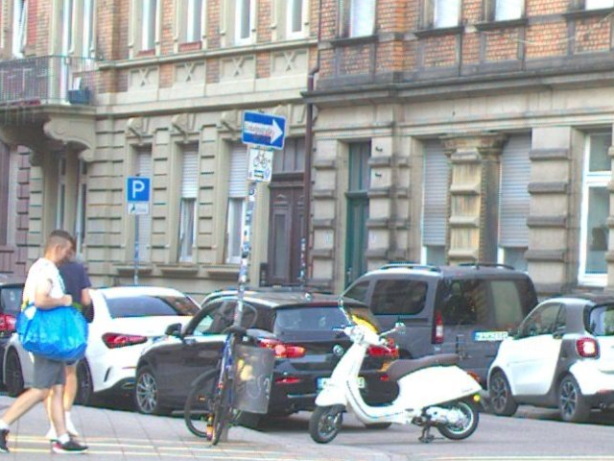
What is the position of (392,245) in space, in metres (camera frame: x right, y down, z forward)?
(1.40, 0.23, 53.37)

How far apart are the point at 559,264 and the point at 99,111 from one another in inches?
691

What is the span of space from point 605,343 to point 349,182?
15.7m

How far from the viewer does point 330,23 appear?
56.0 metres

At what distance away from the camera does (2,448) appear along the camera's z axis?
27.0m

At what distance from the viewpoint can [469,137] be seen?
50.9m

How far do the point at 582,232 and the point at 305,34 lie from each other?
10.5 meters

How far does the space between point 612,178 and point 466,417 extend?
1549 centimetres

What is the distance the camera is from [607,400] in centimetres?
3915

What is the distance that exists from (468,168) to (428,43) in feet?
7.12

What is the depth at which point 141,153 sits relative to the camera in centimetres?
6310

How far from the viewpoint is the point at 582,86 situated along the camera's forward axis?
47.5 m

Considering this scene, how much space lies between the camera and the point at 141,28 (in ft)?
208

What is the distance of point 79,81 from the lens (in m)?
66.2

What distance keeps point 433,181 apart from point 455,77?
184 centimetres

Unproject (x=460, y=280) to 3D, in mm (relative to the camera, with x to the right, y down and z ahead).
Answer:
(1995, 647, 42821)

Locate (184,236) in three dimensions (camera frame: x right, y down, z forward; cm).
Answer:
(-228, 11, 6116)

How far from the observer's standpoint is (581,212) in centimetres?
4736
